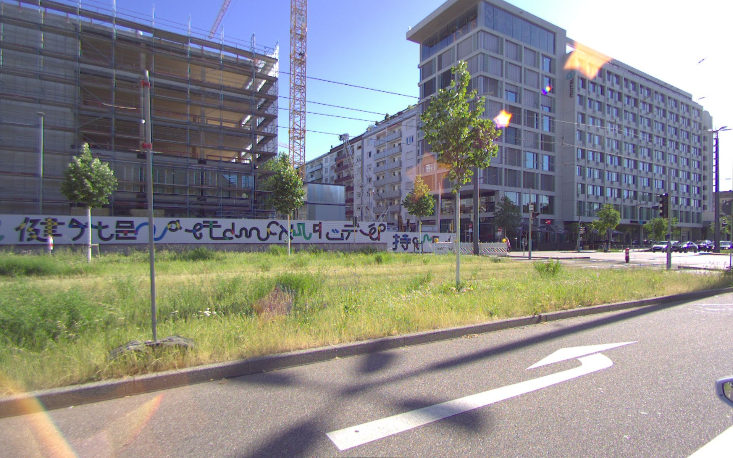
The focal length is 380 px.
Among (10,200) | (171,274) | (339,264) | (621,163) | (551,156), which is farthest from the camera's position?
(621,163)

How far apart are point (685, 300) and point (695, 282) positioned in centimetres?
289

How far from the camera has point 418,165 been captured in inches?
2550

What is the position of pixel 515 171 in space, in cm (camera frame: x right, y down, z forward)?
(2224, -878, 5719)

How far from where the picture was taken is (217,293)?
30.0ft

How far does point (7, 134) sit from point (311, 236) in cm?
2651

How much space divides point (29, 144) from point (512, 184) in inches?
2218

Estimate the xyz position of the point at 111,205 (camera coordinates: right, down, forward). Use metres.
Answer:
(-23.86, -2.31, 34.75)

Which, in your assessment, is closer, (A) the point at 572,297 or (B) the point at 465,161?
(A) the point at 572,297

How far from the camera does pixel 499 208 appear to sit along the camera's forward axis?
165ft

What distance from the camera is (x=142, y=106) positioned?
12.9 ft

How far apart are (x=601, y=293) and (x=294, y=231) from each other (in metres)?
28.7

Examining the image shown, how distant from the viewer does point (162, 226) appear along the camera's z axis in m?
30.3

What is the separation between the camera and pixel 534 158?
197 feet

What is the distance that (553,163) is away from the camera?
61952mm

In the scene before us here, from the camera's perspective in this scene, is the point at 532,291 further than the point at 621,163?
No

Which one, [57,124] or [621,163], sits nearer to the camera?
[57,124]

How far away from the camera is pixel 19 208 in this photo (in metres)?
32.0

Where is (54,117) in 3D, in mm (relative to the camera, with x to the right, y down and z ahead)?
(-27799, -9654, 33138)

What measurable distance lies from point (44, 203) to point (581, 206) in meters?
70.4

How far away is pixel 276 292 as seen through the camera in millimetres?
7878

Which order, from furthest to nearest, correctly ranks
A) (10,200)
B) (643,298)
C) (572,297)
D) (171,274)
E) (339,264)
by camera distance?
(10,200) → (339,264) → (171,274) → (643,298) → (572,297)

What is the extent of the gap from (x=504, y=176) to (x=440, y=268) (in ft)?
148
